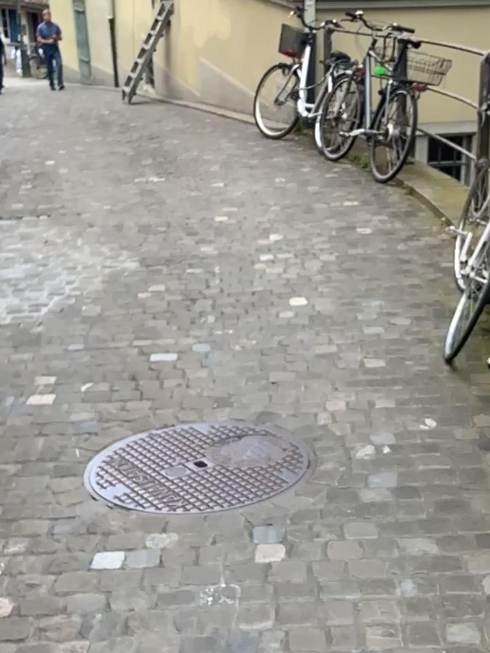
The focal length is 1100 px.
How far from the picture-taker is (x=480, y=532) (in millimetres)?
2892

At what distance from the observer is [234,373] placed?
165 inches

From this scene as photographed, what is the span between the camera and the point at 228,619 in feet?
8.40

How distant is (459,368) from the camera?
13.5 ft

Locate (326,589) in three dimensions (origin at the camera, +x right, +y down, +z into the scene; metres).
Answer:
(0.20, 0.64, 2.67)

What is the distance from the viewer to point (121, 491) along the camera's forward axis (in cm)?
326

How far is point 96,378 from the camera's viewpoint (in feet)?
13.8

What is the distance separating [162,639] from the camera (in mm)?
2496

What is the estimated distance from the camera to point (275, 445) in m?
3.53

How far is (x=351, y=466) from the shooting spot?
11.0 feet
